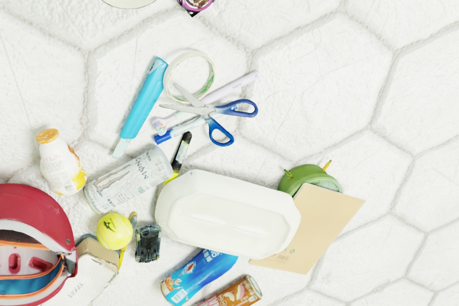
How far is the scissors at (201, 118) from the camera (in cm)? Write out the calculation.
Opposite edges: (154, 139), (258, 109)
Physical span parallel to the image plane ≈ 17.4 cm
Span in the image = √((258 - 154)² + (139 - 109)²) = 108 px
Focal length ≈ 490 px
Distance = focal length · physical span / span in the image = 490 · 17.4 / 108 = 78.9 cm
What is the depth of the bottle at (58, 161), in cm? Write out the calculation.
Opposite edges: (40, 131), (76, 192)
Physical span parallel to the image plane ≈ 11.1 cm
Span in the image = √((76 - 40)² + (192 - 131)²) = 71 px
Distance = focal length · physical span / span in the image = 490 · 11.1 / 71 = 76.6 cm
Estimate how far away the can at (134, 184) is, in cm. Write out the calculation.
Opposite edges: (88, 204), (168, 159)
Physical span parallel to the image plane ≈ 15.4 cm
Span in the image = √((168 - 88)² + (204 - 159)²) = 92 px
Distance = focal length · physical span / span in the image = 490 · 15.4 / 92 = 82.0 cm
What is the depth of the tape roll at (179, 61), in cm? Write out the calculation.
Opposite edges: (187, 50), (187, 103)
Physical span parallel to the image plane ≈ 8.2 cm
Span in the image = 103 - 50 = 53 px
Distance = focal length · physical span / span in the image = 490 · 8.2 / 53 = 75.8 cm
